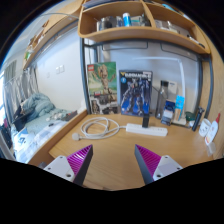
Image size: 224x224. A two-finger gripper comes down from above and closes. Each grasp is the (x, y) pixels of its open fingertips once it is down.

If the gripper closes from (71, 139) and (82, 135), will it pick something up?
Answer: Yes

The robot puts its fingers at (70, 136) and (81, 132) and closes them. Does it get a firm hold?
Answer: No

